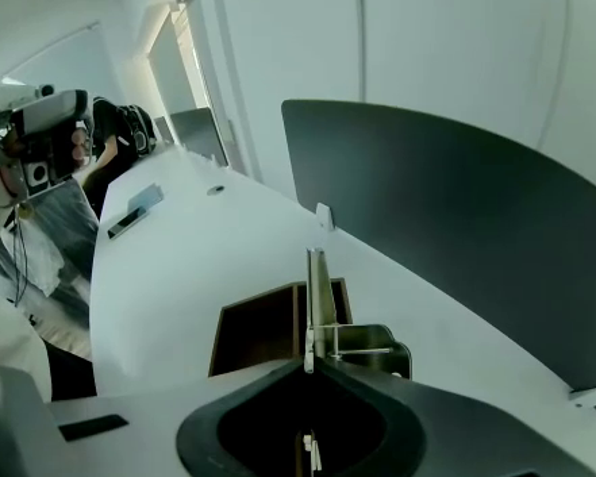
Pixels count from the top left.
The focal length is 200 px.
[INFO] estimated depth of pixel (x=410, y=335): 25.8 cm
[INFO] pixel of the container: (x=256, y=331)
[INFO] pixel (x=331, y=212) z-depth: 42.7 cm
